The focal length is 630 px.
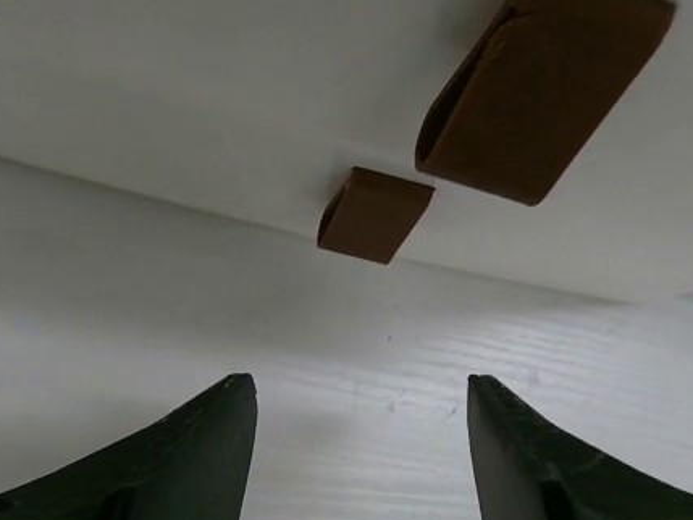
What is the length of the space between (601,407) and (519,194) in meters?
0.157

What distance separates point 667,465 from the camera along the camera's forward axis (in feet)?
0.745

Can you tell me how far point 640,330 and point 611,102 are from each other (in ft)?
0.579

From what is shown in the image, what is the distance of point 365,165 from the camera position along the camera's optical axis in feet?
0.467

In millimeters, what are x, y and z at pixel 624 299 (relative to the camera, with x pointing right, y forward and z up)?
(102, 226, -14)

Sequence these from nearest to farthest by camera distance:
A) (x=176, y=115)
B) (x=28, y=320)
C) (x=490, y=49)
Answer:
1. (x=490, y=49)
2. (x=176, y=115)
3. (x=28, y=320)

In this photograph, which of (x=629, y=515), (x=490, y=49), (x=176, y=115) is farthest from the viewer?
(x=176, y=115)

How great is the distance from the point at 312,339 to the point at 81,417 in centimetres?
7.2

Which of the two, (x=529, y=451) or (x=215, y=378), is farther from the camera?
(x=215, y=378)

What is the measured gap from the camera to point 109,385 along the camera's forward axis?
18.6cm

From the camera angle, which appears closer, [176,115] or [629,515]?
[629,515]

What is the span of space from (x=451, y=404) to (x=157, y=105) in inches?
5.30

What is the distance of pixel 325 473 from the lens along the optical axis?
196 mm

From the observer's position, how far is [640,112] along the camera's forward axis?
10.3cm

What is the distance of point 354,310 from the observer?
0.686 feet

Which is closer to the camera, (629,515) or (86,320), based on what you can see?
(629,515)

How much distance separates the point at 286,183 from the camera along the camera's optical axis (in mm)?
161

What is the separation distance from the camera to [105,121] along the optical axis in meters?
0.144

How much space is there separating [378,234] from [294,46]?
0.224ft

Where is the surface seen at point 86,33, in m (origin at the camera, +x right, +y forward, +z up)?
(-0.043, 0.110, 0.037)

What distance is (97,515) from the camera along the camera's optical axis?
2.74 inches

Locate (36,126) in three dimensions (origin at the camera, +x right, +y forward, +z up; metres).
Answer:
(-0.072, 0.153, 0.031)

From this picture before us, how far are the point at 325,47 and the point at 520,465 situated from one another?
70 millimetres
